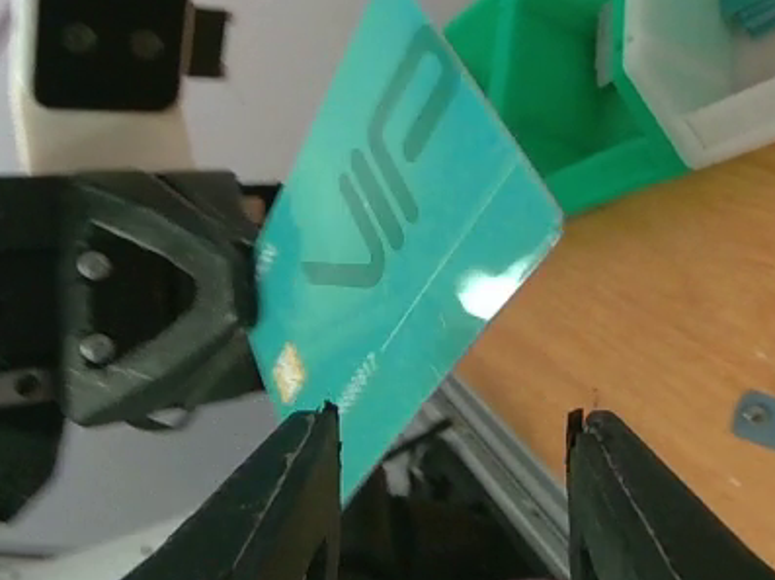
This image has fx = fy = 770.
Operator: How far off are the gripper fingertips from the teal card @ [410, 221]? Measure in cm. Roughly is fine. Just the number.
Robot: 3
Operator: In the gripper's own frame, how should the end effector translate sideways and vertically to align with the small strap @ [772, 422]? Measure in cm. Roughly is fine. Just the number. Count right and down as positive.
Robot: [13, 16]
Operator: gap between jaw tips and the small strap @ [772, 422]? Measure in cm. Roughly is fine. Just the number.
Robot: 27
